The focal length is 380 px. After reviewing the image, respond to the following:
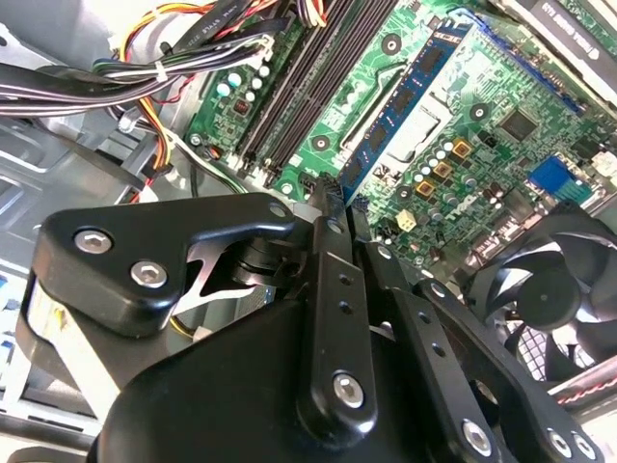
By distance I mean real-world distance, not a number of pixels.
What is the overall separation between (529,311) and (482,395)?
0.505 ft

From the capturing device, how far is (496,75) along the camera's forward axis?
23.4 cm

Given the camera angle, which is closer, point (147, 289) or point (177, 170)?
point (147, 289)

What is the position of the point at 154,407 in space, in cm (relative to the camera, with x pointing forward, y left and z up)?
(5.4, 2.1, -2.5)

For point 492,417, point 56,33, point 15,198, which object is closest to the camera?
point 492,417

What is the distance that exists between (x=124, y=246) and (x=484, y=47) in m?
0.233

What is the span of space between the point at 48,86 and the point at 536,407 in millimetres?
193

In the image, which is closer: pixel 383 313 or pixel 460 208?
pixel 383 313

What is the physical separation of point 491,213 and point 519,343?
0.109m

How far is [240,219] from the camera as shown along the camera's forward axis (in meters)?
0.102

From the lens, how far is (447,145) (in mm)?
254

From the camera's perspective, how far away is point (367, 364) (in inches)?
2.77

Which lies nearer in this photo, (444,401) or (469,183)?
(444,401)

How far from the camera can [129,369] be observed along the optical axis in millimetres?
65

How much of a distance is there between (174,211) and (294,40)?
0.541ft

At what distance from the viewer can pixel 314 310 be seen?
7.9 cm

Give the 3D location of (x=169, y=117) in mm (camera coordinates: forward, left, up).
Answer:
(253, 91, 74)

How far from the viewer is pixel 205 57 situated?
174 millimetres

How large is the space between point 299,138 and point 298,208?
0.133 m

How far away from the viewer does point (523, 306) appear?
0.226 metres

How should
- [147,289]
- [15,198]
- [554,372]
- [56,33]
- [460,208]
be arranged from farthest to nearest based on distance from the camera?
[460,208] → [56,33] → [554,372] → [15,198] → [147,289]

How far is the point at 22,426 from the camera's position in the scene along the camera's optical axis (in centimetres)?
18.9

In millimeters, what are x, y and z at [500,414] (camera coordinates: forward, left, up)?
(88, -45, -43)
